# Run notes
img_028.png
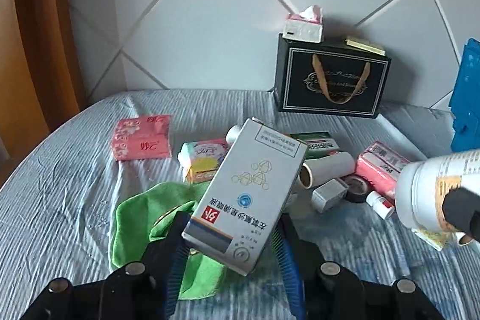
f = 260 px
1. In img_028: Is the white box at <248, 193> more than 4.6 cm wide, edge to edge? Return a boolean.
False
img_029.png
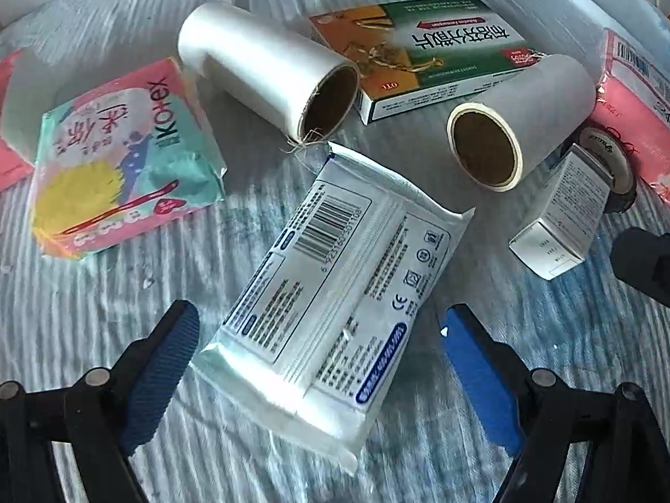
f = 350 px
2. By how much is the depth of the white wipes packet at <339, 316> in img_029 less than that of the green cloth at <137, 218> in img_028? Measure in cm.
24.8 cm.
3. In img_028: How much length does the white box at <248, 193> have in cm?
5.9 cm.
